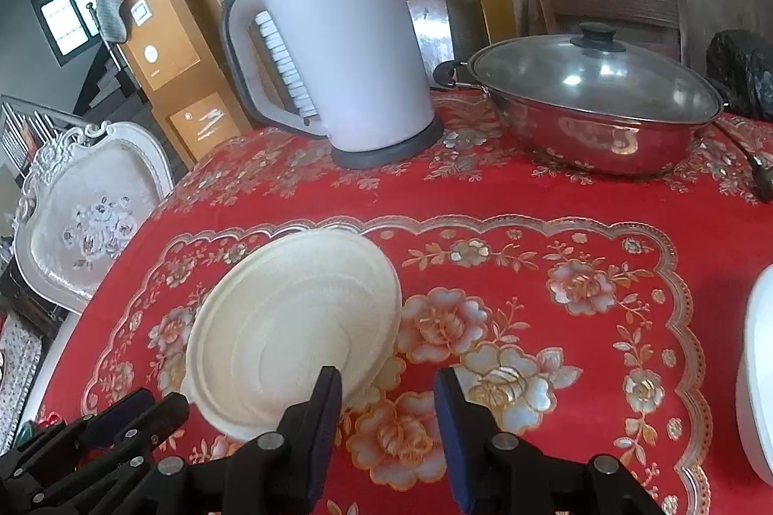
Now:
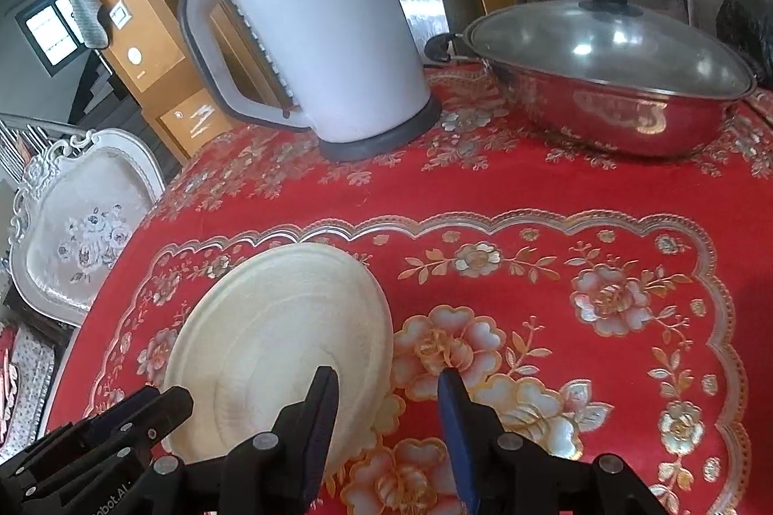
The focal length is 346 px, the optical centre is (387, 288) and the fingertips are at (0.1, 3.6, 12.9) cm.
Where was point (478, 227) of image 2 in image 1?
[471, 227]
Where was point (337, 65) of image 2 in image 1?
[356, 82]
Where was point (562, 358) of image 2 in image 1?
[539, 331]
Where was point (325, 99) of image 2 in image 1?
[342, 111]
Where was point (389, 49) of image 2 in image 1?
[402, 70]
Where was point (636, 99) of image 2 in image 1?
[612, 124]
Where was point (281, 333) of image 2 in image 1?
[298, 305]
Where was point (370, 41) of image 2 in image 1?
[386, 63]
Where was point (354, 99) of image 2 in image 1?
[368, 113]
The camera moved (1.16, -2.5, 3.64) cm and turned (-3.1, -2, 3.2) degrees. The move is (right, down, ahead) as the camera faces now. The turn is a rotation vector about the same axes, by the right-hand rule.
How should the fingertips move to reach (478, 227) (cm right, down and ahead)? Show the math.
In image 1: (471, 227)
Lens distortion: small
With the camera's turn undone = (471, 227) rotated by (3.1, 2, -3.2) degrees = (481, 202)
Parallax in y = 202 − 227 = -25 px
Pixels from centre = 202 − 288 = -86 px
Depth = (focal length × move down − pixels from centre × move ahead) ÷ parallax = (346 × (-2.5) − (-86) × 3.64) ÷ (-25) = (-865 − (-313.04)) ÷ (-25) = -551.96 ÷ (-25) = 22.1 cm
Right of the camera ≈ 6.0 cm
Down from the camera ≈ -4.1 cm
From the fingertips = (right, down, depth) − fingertips = (6.0, -4.1, 22.1) − (0.1, 3.6, 12.9) = (5.9, -7.7, 9.2) cm
Between the fingers? no
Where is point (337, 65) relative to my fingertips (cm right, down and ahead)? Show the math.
In image 1: (356, 82)
Lens distortion: too large to triangulate
Depth by eye ≈ 24.4 cm
Right of the camera ≈ -4.3 cm
Down from the camera ≈ -18.7 cm
From the fingertips = (right, down, depth) − fingertips = (-4.3, -18.7, 24.4) − (0.1, 3.6, 12.9) = (-4.4, -22.3, 11.5) cm
Between the fingers? no
